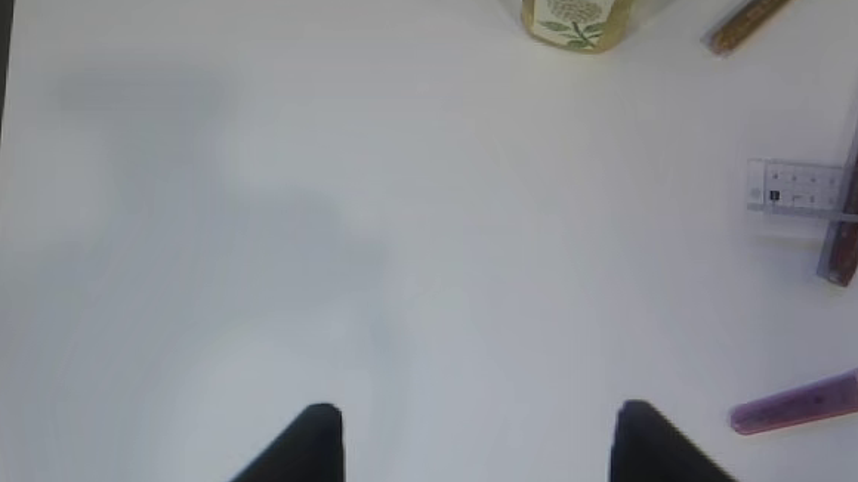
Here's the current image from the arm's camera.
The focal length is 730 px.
Q1. From the wrist camera, does the pink scissors at (x=849, y=385) show up left or right of the gripper?
A1. The pink scissors at (x=849, y=385) is positioned to the gripper's right.

Q2. How far away from the viewer does the pink scissors at (x=849, y=385) sit?
A2. Looking through the camera, the pink scissors at (x=849, y=385) is about 387mm away.

